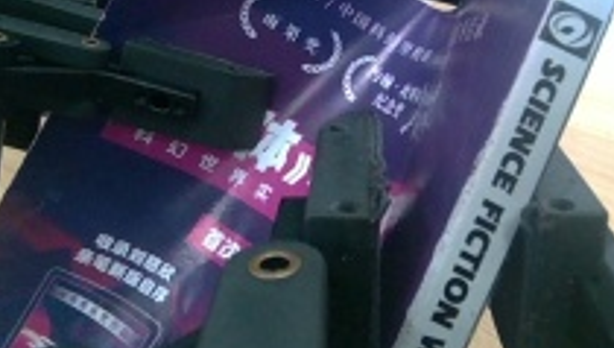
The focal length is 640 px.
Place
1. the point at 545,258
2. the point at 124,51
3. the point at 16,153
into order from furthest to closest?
the point at 16,153
the point at 124,51
the point at 545,258

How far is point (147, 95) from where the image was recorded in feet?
0.537

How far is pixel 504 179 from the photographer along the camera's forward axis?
0.237 feet

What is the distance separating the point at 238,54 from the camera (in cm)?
17.4

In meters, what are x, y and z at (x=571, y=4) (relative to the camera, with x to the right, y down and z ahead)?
(0.031, -0.020, 0.071)

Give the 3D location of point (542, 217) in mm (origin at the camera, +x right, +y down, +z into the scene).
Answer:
(26, 5, 69)

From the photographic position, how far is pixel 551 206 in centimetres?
7.2

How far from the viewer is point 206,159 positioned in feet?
0.581

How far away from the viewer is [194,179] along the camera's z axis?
0.177 meters

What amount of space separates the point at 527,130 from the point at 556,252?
0.047 ft

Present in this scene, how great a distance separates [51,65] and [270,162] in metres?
0.059

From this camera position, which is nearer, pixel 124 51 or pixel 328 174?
pixel 328 174

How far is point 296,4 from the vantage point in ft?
0.564

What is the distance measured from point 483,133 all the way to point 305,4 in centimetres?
10.8

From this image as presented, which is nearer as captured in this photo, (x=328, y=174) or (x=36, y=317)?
(x=328, y=174)

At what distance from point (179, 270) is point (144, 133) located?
38 millimetres

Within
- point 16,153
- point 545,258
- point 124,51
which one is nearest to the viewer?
point 545,258

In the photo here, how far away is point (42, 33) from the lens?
159 mm

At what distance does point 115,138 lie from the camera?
175 mm

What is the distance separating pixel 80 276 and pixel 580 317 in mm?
140

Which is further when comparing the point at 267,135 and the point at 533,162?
the point at 267,135

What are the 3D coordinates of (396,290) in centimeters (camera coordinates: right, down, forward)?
(1.2, 1.5, 8.1)
